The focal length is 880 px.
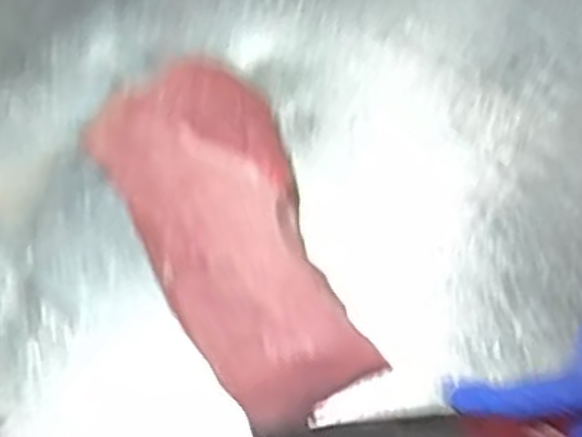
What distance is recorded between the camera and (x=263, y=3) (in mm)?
671

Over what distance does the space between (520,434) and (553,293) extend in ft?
0.354

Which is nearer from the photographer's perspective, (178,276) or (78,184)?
(178,276)

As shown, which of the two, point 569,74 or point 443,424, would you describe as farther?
point 569,74

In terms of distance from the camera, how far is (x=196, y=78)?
1.986 ft

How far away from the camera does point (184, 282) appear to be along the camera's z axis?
564 millimetres

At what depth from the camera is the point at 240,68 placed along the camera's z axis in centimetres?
66.7

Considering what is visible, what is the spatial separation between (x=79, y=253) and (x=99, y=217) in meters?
0.029

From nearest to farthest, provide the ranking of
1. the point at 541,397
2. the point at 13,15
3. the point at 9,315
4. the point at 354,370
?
1. the point at 541,397
2. the point at 354,370
3. the point at 9,315
4. the point at 13,15

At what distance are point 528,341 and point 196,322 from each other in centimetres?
21.7

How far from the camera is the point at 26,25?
685 mm

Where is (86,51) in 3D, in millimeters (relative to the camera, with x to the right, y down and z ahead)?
(-155, -127, 673)

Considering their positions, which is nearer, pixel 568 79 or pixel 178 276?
pixel 178 276

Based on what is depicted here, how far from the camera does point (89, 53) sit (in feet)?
2.206

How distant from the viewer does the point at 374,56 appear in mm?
656

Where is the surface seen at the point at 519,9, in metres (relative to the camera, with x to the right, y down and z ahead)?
(0.173, -0.158, 0.656)

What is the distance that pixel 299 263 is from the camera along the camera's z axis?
563mm

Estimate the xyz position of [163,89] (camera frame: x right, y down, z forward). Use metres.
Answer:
(-0.088, -0.088, 0.605)

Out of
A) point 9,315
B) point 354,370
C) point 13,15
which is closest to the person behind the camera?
point 354,370

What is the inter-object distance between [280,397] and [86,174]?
22.2cm

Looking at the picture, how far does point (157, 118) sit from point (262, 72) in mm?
106

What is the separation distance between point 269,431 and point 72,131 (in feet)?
0.875

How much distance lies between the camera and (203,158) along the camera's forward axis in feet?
1.906
